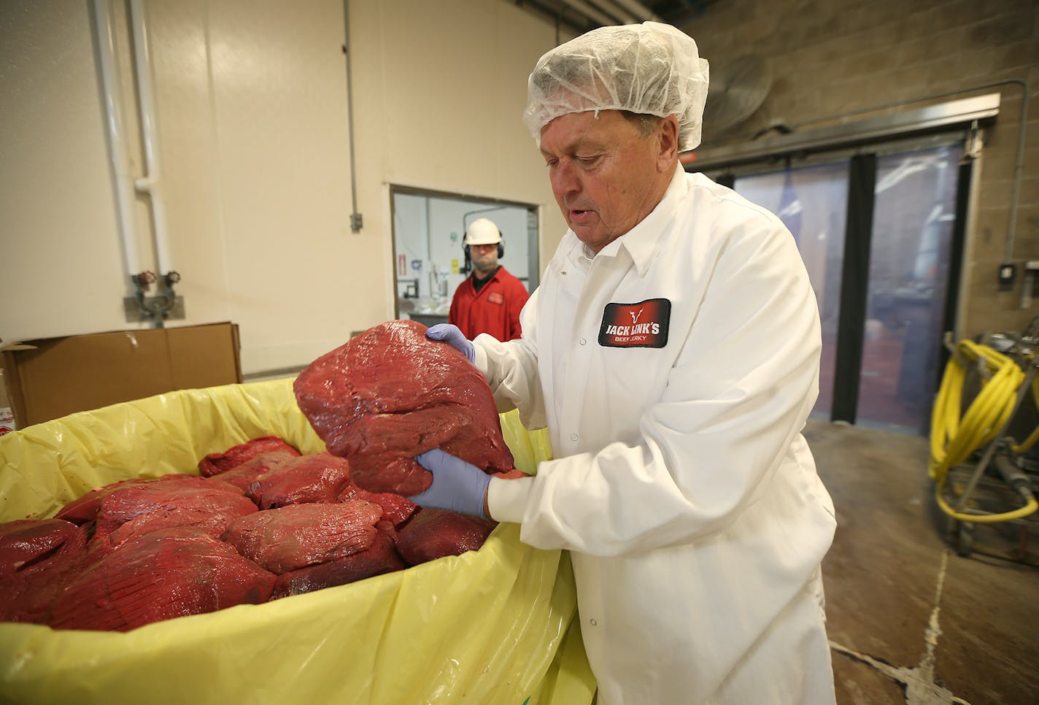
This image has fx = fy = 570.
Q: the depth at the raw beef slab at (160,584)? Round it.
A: 1.0 m.
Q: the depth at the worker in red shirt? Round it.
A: 3.1 m.
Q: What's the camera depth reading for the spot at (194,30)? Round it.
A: 2.2 m.
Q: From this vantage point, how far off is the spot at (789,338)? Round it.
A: 0.9 m.
